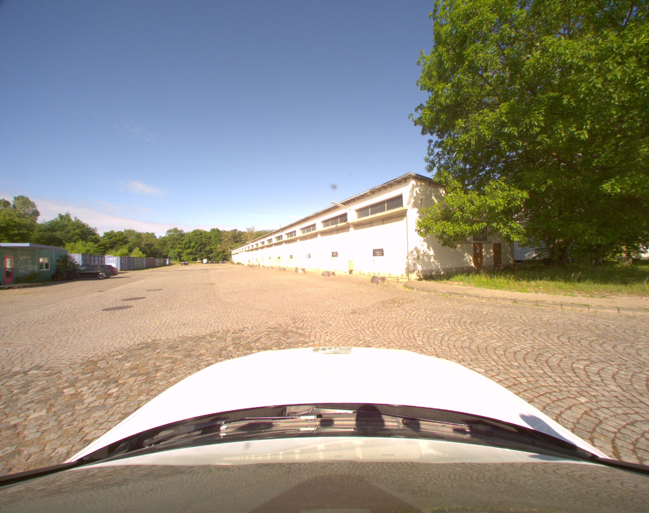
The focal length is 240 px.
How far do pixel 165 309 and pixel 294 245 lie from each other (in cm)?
2324

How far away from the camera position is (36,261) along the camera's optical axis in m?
20.9

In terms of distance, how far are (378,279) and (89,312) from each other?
36.2 ft

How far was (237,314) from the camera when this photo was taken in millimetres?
6950

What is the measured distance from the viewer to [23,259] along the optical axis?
19243 millimetres

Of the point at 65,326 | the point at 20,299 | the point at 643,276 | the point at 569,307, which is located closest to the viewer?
the point at 65,326

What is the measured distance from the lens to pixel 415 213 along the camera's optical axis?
13.0 meters

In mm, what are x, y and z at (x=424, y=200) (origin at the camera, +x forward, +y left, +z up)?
(13386, -5267, 2984)

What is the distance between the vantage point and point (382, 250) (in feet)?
51.0

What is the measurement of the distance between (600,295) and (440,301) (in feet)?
15.4

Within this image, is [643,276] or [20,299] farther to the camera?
[20,299]

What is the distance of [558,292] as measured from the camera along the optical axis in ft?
26.5

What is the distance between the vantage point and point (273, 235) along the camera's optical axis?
4005 centimetres

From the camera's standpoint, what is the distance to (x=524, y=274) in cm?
1132

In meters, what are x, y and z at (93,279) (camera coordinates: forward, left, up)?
(23.65, 23.00, -2.39)

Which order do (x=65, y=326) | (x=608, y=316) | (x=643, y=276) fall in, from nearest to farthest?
(x=608, y=316) → (x=65, y=326) → (x=643, y=276)

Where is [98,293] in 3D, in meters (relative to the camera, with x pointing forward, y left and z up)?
(13.55, 12.86, -2.12)

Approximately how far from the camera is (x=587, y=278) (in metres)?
9.27

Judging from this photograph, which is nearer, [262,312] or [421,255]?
[262,312]

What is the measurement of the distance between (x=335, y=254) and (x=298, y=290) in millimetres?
10491

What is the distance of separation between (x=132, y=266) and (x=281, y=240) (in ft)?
117

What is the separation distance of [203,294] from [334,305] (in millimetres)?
7251

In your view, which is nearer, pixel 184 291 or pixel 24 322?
pixel 24 322
